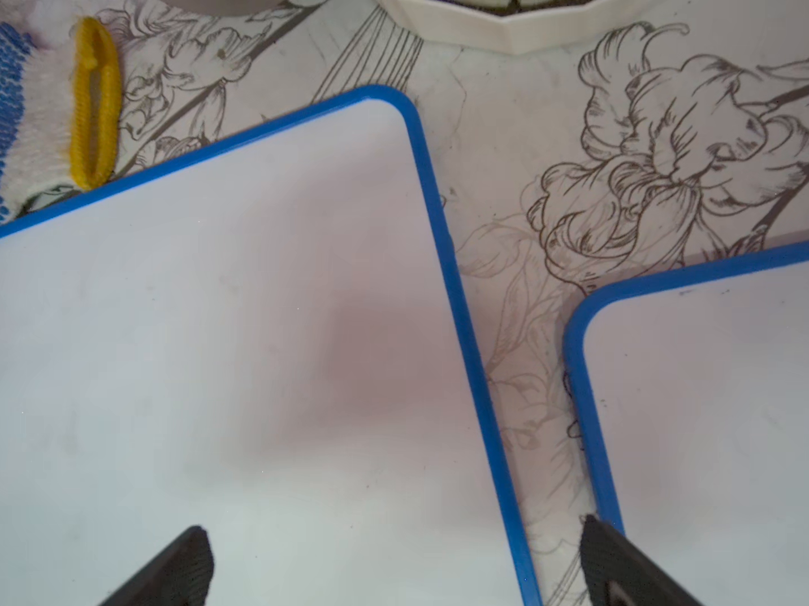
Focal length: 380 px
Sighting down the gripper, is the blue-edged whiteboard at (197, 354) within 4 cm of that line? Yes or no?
no
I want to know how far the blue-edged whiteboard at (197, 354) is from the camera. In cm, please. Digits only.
15.9
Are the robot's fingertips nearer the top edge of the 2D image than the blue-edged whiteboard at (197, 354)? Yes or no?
no
